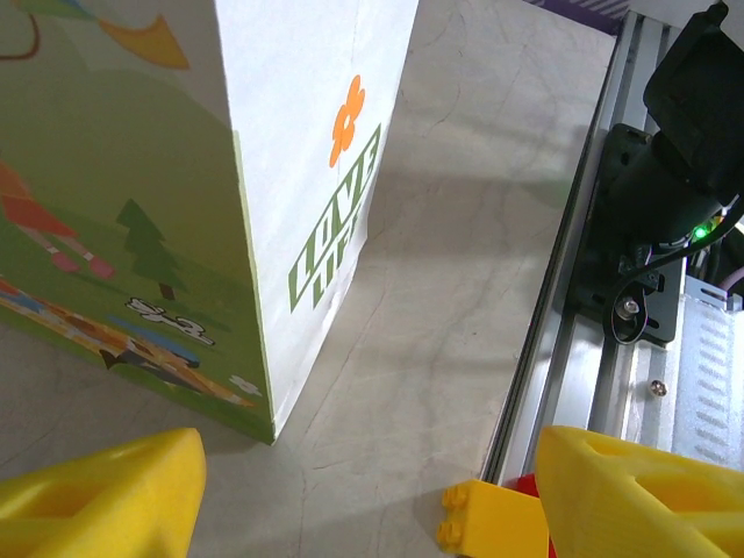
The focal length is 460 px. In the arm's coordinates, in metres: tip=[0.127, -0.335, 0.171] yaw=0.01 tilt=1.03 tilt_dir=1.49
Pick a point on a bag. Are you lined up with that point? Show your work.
Bag: pixel (174, 174)
Where the gripper would land if lowered vertically: (322, 519)
Error right in the picture ≈ -0.040 m
Error up in the picture ≈ 0.040 m
Picture right, in the arm's axes = (cos(yaw), sin(yaw)) = (cos(0.01), sin(0.01)) = (1.000, 0.010)
Picture up, in the arm's axes = (-sin(yaw), cos(yaw)) = (-0.010, 1.000)
Move = error right × picture right + error up × picture up = -0.040 × (1.000, 0.010) + 0.040 × (-0.010, 1.000) = (-0.040, 0.040) m
New position = tip + move = (0.127, -0.335) + (-0.040, 0.040) = (0.087, -0.295) m
Length of the move = √((-0.040)² + 0.040²) = 0.057 m
Lined up (within 0.02 m)? 0.057 ≥ 0.02, so no
